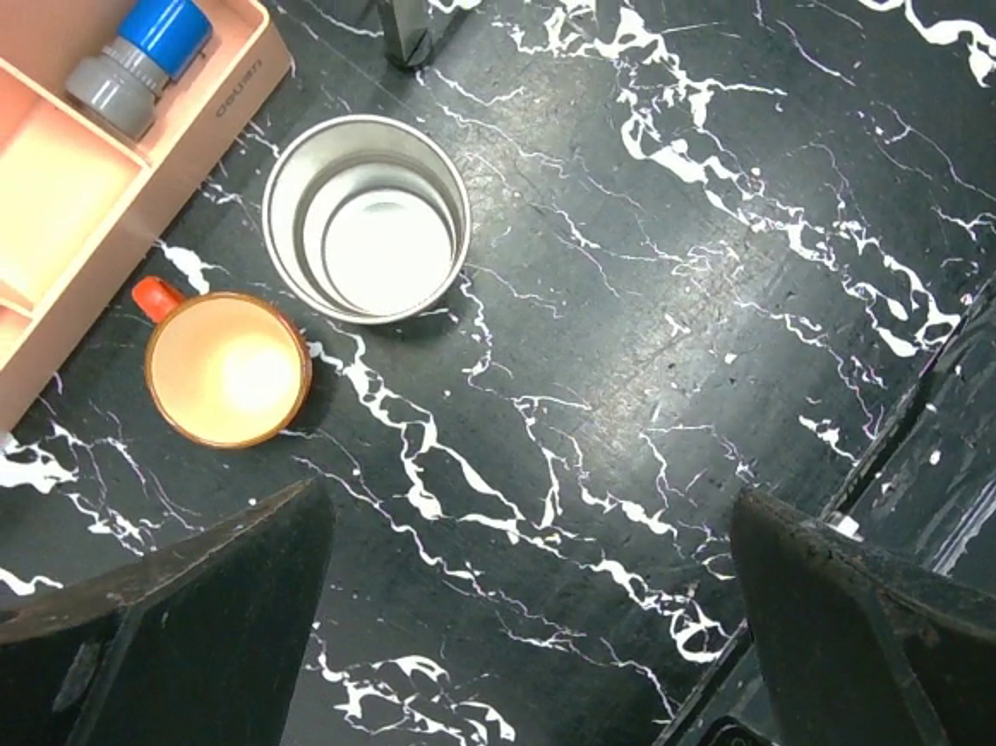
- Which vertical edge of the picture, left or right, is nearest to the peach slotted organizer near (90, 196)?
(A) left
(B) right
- (A) left
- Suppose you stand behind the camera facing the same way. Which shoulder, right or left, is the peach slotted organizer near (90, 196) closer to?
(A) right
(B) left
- (B) left
